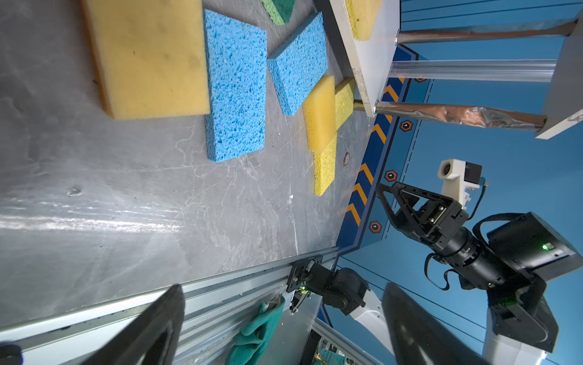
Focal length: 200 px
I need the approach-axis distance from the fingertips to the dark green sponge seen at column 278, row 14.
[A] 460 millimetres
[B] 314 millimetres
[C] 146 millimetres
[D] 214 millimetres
[D]
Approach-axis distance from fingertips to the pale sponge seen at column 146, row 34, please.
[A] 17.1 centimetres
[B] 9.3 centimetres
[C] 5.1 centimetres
[B]
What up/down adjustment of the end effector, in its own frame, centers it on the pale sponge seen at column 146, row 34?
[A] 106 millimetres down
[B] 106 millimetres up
[B]
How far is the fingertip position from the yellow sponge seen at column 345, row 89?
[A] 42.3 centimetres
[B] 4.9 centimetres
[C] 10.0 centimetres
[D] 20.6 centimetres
[A]
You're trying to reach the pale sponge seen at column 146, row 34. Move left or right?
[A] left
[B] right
[A]
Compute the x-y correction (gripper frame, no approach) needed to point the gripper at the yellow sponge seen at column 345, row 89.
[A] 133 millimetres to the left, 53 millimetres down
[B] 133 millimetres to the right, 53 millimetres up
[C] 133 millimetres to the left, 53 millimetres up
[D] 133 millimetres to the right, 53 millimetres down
[B]
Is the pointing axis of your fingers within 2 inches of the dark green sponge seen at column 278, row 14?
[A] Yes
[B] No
[B]
